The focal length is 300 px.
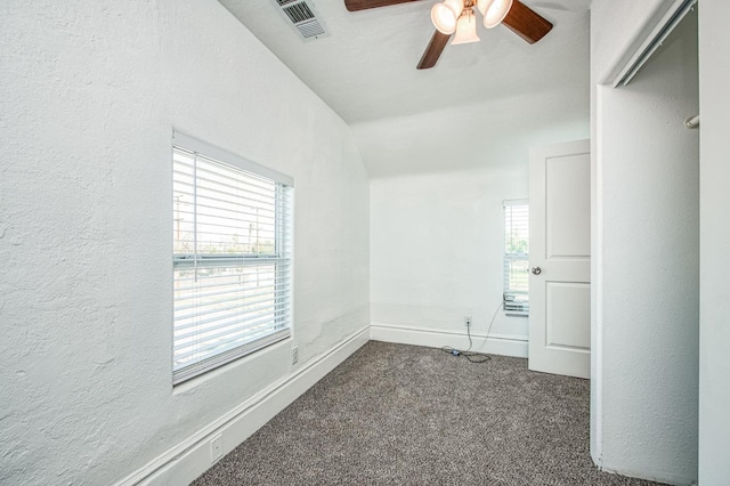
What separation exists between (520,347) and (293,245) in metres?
2.49

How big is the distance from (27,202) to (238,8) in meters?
1.44

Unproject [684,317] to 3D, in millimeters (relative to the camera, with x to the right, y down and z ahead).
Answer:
(1443, 337, 1345)

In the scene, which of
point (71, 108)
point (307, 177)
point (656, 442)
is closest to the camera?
point (71, 108)

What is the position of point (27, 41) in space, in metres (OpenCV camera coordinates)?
(-1.08, -0.65, 0.96)

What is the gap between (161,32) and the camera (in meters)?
1.34

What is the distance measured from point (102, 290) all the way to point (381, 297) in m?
2.85

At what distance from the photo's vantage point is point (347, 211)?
3.12m

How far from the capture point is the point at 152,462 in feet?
4.13

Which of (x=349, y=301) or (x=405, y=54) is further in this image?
(x=349, y=301)

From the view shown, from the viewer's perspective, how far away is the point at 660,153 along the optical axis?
1392 mm

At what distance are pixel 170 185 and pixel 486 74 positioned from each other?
2.24 metres

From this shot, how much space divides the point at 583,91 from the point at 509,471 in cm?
271

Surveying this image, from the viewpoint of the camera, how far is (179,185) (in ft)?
4.84

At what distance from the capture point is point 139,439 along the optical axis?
1217 mm

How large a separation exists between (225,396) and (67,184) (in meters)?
1.24

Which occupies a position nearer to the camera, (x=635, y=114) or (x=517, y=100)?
(x=635, y=114)

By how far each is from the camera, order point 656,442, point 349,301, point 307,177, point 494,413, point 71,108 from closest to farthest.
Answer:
1. point 71,108
2. point 656,442
3. point 494,413
4. point 307,177
5. point 349,301

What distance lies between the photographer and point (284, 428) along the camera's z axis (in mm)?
1830

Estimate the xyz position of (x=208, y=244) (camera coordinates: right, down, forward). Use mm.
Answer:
(-852, 9, 1620)

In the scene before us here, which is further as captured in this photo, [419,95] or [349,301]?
[349,301]

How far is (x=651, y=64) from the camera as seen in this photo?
55.1 inches

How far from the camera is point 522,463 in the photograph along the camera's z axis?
1.53 meters
